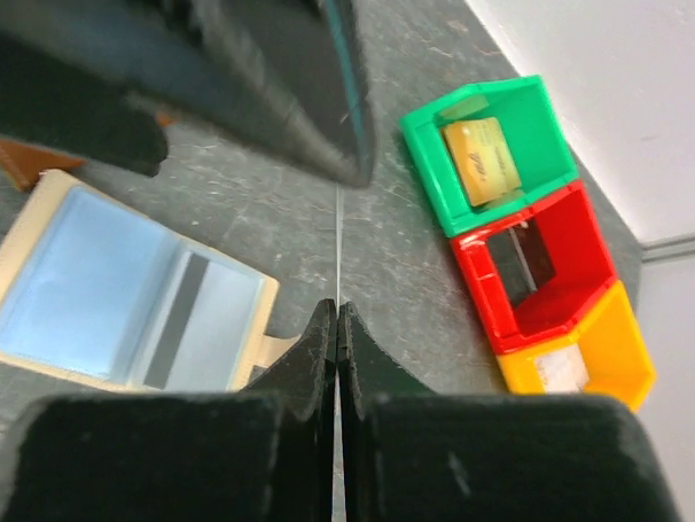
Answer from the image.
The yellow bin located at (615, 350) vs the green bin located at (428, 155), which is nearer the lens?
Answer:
the green bin
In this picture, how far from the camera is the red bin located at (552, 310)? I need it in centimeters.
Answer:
45.5 cm
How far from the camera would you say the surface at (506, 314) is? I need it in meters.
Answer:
0.418 m
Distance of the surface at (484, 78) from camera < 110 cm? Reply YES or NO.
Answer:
YES
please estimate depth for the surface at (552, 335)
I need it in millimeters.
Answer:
411 mm
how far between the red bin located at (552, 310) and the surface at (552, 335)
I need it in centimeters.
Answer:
5.2 cm
